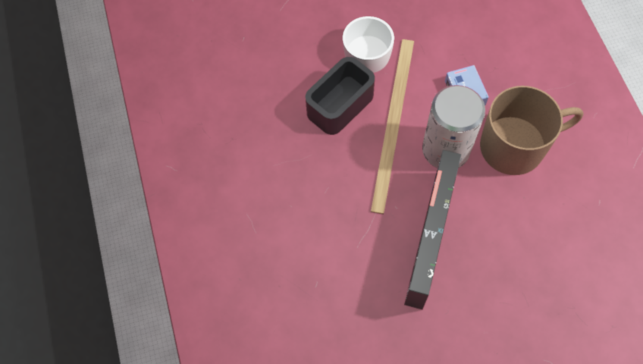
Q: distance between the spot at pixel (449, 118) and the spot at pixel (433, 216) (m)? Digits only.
0.121

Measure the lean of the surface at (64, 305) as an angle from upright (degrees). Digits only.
0

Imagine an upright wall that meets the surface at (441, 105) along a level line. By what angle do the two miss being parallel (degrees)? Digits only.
90

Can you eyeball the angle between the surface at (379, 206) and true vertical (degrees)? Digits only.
90

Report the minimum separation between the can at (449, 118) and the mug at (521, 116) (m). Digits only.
0.012

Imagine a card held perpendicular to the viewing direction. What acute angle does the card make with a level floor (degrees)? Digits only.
23

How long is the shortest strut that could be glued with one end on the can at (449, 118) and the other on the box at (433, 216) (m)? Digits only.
0.005

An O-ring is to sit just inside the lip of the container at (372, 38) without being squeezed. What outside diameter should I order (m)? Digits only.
0.067

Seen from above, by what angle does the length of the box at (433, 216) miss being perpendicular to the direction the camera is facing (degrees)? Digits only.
74

